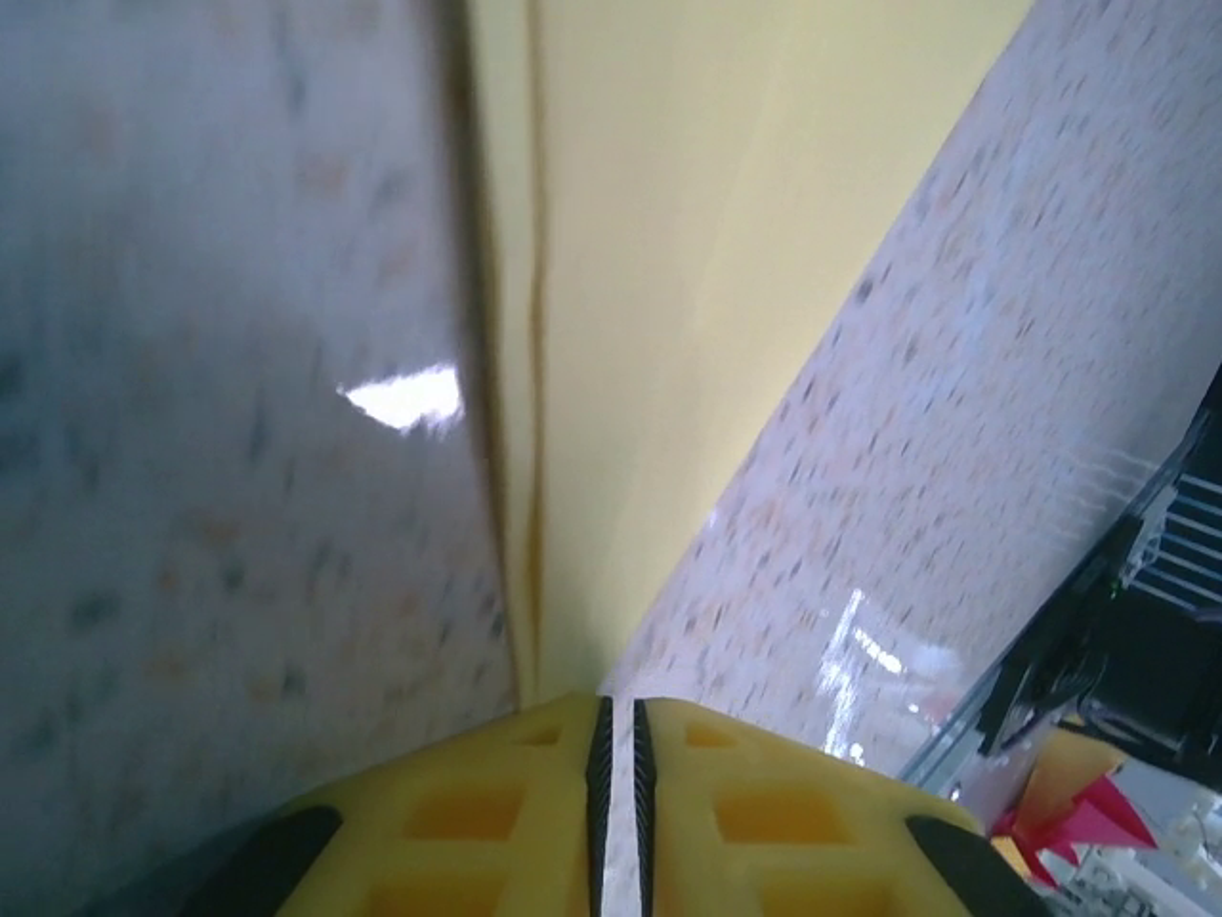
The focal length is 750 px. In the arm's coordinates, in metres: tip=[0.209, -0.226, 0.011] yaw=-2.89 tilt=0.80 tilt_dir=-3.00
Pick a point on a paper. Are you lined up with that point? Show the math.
Paper: pixel (650, 287)
Going straight down, the gripper lands at: (596, 710)
Gap right in the picture ≈ 0.007 m
Gap up in the picture ≈ 0.055 m
Picture right, in the arm's axes = (cos(yaw), sin(yaw)) = (cos(-2.89), sin(-2.89)) = (-0.969, -0.249)
Picture up, in the arm's axes = (-sin(yaw), cos(yaw)) = (0.249, -0.969)
Move = gap right × picture right + gap up × picture up = 0.007 × (-0.969, -0.249) + 0.055 × (0.249, -0.969) = (0.007, -0.055) m
New position = tip + move = (0.209, -0.226) + (0.007, -0.055) = (0.216, -0.281) m
Length of the move = √(0.007² + (-0.055)²) = 0.055 m
Lined up (within 0.02 m)? 0.055 ≥ 0.02, so no
